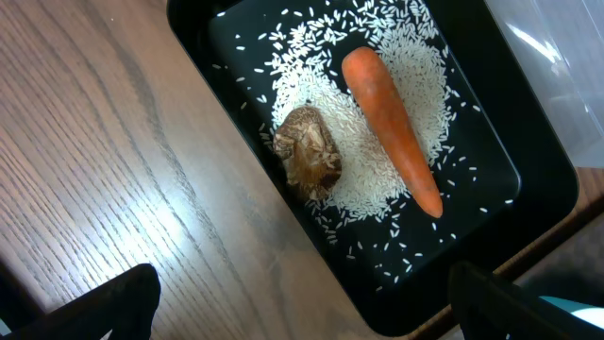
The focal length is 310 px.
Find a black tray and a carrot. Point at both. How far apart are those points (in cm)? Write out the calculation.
Black tray: pixel (525, 174), depth ≈ 25.3 cm
Carrot: pixel (368, 76), depth ≈ 20.8 cm
Difference across the image ≈ 15.5 cm
Depth difference = 25.3 - 20.8 = 4.5 cm
Distance = √(difference across the image² + depth difference²) = √(15.5² + 4.5²) = 16.1 cm
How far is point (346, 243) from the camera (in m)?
0.240
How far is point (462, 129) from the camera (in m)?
0.249
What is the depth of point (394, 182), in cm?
24.2
